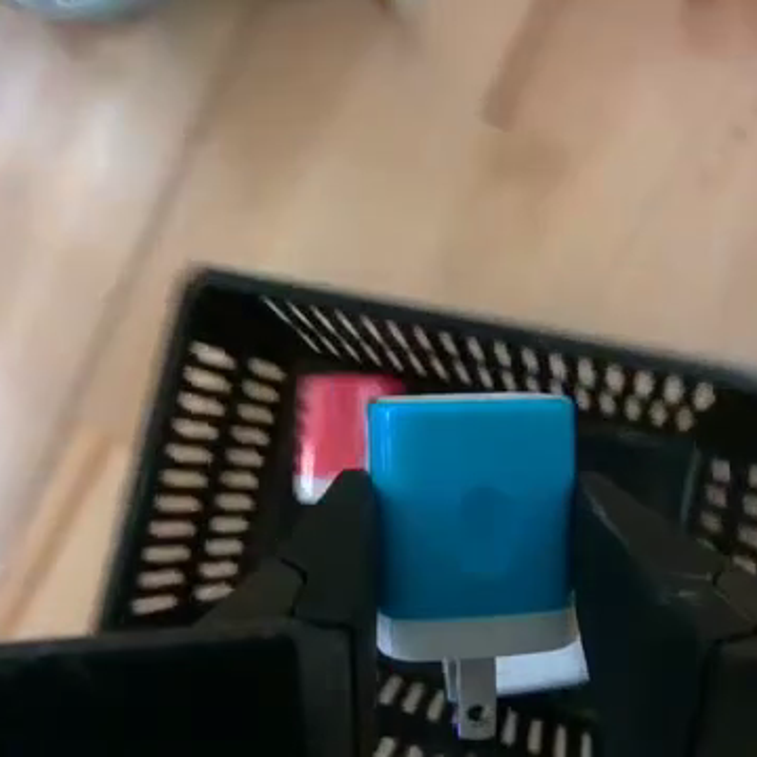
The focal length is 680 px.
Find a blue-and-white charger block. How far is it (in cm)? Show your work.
Pixel: (472, 453)
Edges: (470, 397), (477, 657)
Span in pixels = sqrt((477 - 470)**2 + (657 - 397)**2) = 260 px
True span ~ 3.6 cm
Depth = focal length * true span / span in pixels = 680 * 3.6 / 260 = 9.4 cm
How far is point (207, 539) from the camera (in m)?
0.19
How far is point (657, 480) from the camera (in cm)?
19.1
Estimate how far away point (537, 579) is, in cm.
9.5
